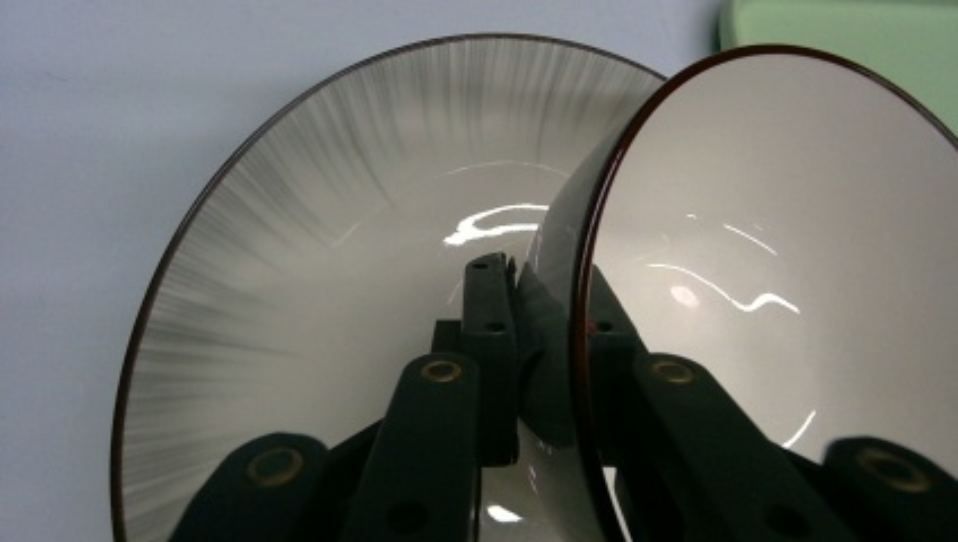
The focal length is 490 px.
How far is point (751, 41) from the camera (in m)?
0.192
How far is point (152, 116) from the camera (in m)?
0.126
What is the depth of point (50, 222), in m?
0.116
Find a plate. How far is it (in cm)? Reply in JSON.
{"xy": [396, 177], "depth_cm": 12.9}
